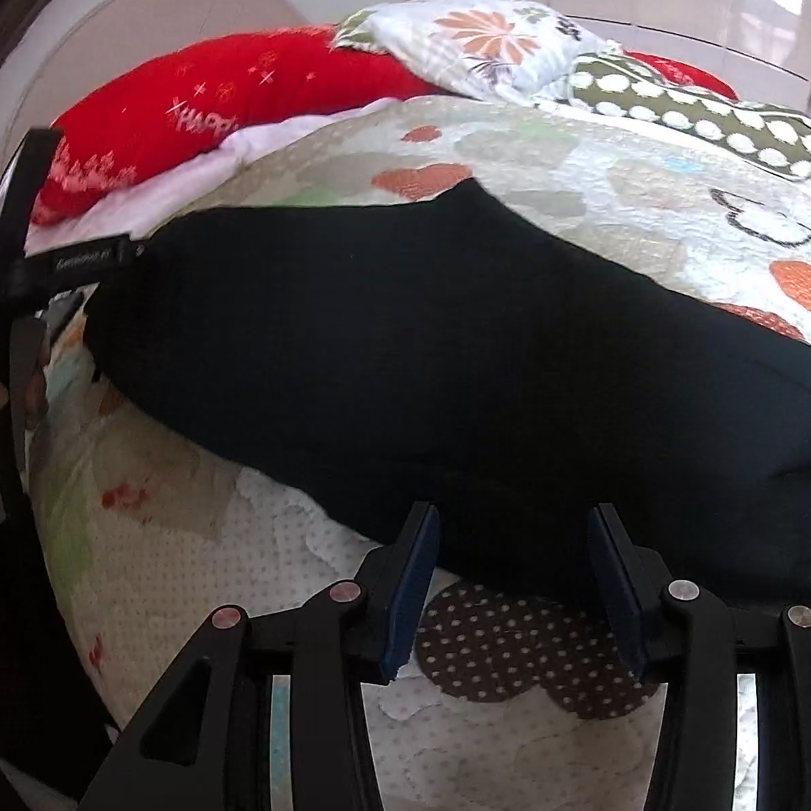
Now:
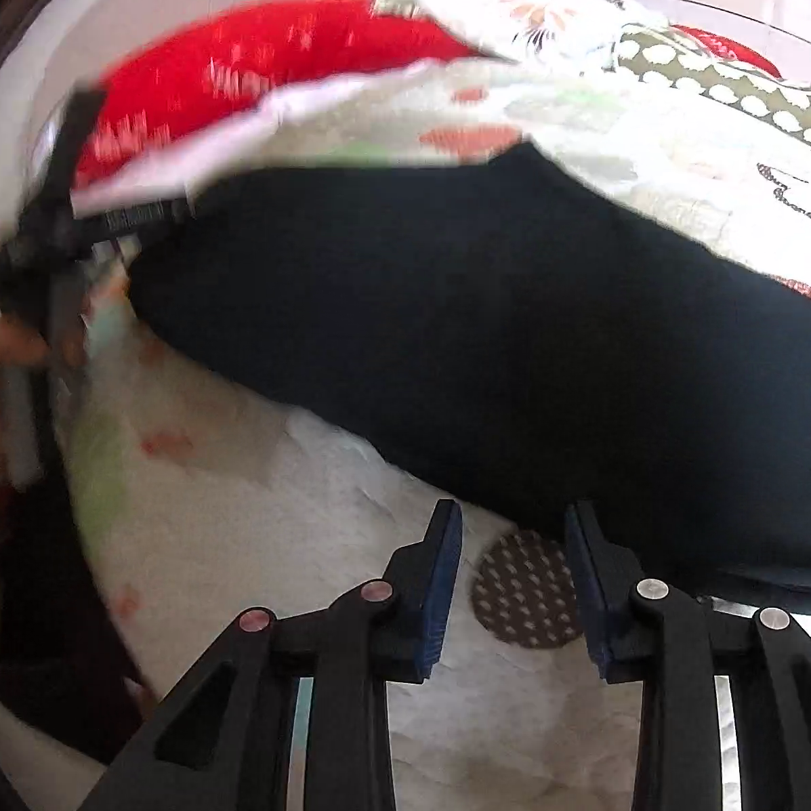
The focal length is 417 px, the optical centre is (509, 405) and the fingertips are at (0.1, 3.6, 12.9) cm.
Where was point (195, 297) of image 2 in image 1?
[150, 350]
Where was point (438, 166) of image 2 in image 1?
[384, 204]
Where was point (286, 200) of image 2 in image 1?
[235, 243]
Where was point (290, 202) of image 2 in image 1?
[239, 244]
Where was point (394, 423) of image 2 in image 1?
[342, 471]
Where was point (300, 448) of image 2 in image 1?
[251, 506]
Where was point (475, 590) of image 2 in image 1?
[420, 646]
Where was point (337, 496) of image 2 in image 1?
[285, 556]
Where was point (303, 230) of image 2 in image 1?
[252, 273]
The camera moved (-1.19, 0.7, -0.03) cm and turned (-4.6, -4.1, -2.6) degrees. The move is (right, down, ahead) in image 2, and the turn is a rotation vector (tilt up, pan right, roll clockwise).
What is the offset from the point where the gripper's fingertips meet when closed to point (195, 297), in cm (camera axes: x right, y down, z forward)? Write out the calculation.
Same point in image 1: (150, 350)
Lens distortion: too large to triangulate
Depth by eye ≈ 18.3 cm
Right of the camera ≈ -18.0 cm
Down from the camera ≈ -6.2 cm
From the fingertips = (right, down, depth) - fingertips = (-18.0, -6.2, 18.3) - (0.1, 3.6, 12.9) = (-18.1, -9.8, 5.4) cm
Between the fingers? no
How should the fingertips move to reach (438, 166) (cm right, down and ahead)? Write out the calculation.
Same point in image 1: (384, 204)
Lens distortion: too large to triangulate
Depth by eye ≈ 25.3 cm
Right of the camera ≈ -5.0 cm
Down from the camera ≈ -16.7 cm
From the fingertips = (right, down, depth) - fingertips = (-5.0, -16.7, 25.3) - (0.1, 3.6, 12.9) = (-5.1, -20.3, 12.4) cm
Between the fingers? no
